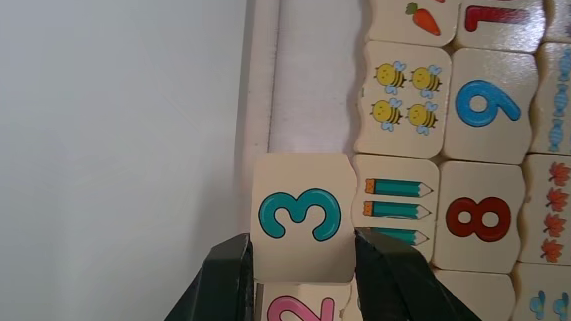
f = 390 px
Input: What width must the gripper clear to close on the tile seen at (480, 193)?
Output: about 2.6 centimetres
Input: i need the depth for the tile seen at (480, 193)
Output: about 12.6 centimetres
